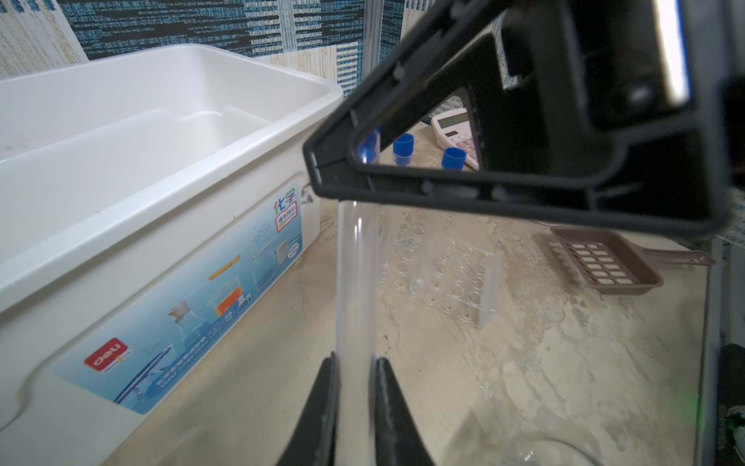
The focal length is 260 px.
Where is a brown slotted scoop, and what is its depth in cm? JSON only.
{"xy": [619, 267], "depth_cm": 33.5}
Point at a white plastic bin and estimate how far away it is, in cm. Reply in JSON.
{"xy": [151, 157], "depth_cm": 30.8}
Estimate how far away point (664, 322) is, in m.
0.288
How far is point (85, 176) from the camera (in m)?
0.263
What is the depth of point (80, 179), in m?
0.262
